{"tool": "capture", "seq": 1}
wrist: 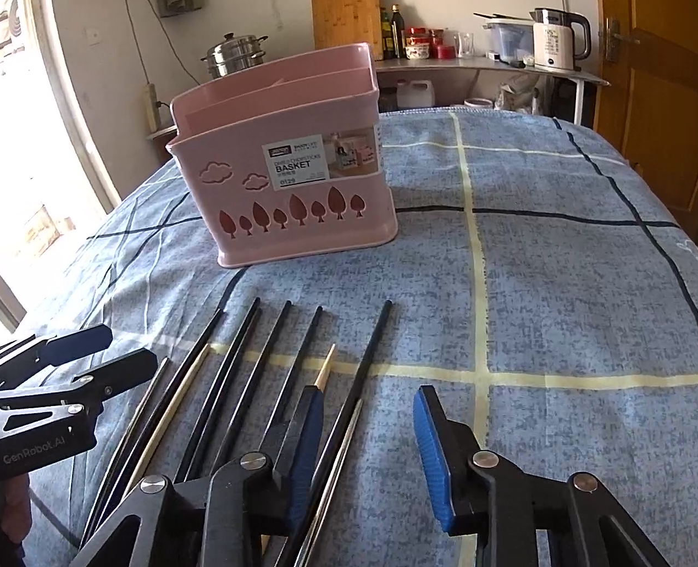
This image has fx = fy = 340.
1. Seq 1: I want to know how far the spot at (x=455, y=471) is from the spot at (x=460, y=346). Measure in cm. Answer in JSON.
{"answer_cm": 9.9}
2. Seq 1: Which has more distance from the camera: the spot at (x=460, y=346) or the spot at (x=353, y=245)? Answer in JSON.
{"answer": "spot at (x=353, y=245)"}
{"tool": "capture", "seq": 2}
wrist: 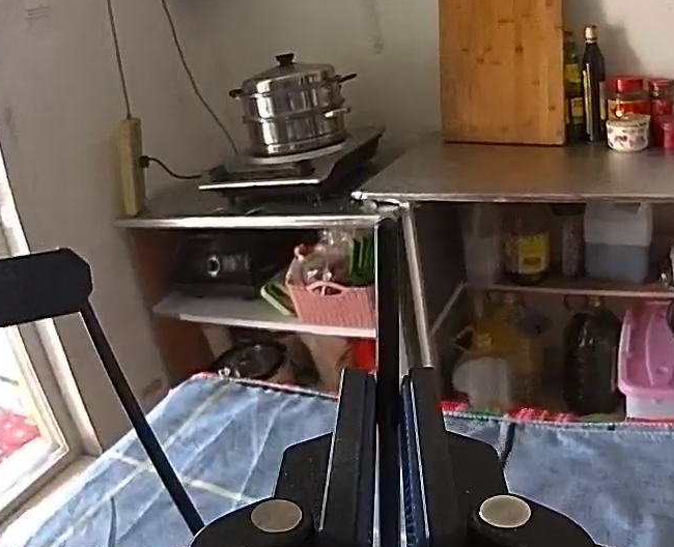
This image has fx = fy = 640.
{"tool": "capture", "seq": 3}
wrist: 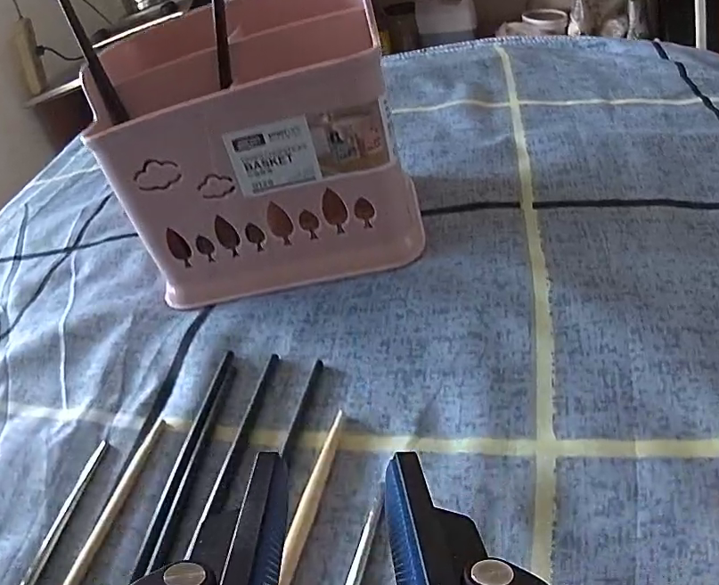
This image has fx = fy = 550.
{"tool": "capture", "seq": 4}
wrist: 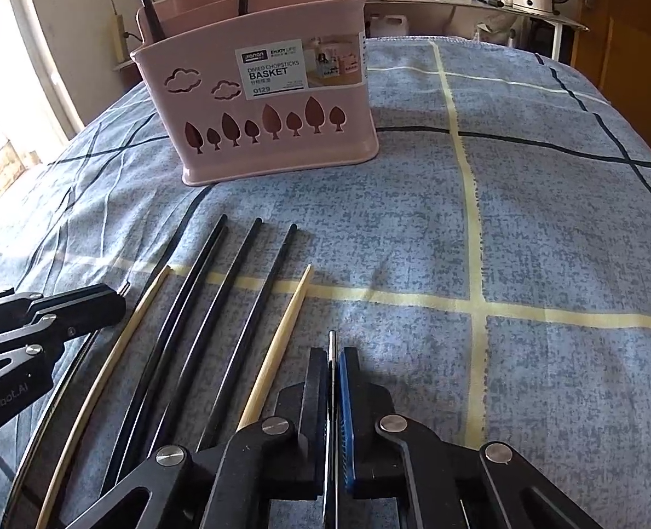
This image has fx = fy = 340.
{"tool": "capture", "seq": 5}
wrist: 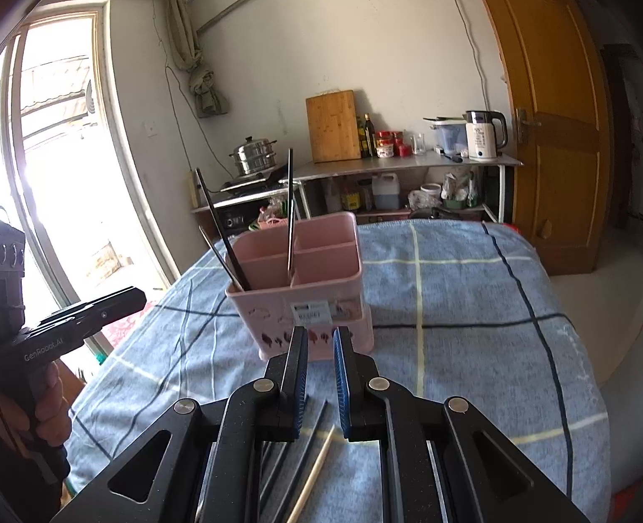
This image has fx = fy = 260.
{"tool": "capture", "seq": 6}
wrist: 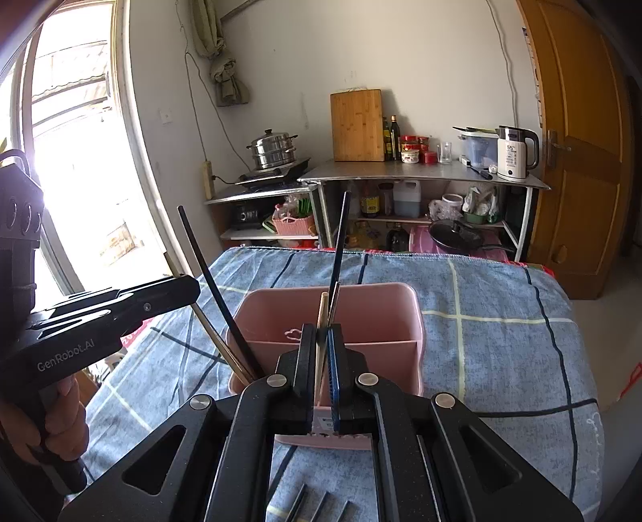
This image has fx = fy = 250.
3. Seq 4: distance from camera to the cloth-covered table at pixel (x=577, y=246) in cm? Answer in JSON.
{"answer_cm": 14.0}
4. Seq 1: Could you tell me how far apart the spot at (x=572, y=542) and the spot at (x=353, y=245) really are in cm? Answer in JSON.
{"answer_cm": 22.0}
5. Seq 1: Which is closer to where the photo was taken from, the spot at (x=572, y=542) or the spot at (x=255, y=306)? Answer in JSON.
{"answer": "spot at (x=572, y=542)"}
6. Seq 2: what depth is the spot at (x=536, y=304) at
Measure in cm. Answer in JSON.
{"answer_cm": 154.3}
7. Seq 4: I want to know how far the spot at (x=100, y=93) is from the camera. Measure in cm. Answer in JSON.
{"answer_cm": 104.6}
